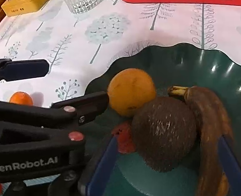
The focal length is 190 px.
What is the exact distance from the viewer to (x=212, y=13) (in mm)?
289

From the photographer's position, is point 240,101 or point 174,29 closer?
point 240,101

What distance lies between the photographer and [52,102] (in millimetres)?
287

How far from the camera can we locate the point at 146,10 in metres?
0.335

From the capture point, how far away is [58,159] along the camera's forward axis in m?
0.089

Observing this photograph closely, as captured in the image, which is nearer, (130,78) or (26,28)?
(130,78)

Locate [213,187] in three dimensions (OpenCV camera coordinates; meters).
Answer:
(0.078, 0.082, 0.144)

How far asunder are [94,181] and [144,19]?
304mm

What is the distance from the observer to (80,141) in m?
0.091

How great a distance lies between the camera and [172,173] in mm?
186

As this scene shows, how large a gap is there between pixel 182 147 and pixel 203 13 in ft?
0.836

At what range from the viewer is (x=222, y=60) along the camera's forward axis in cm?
21.1

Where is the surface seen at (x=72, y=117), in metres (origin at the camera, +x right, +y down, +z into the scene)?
(-0.029, 0.012, 0.112)

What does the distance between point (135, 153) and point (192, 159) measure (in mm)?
63

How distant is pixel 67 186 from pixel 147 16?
31.7cm

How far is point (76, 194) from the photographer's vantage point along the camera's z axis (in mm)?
76

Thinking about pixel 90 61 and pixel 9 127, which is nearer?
pixel 9 127
